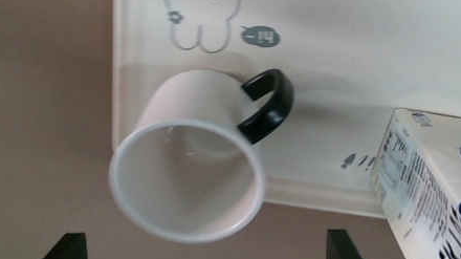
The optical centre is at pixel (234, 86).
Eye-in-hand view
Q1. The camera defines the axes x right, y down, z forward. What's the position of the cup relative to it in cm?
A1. [-3.7, 6.8, 30.8]

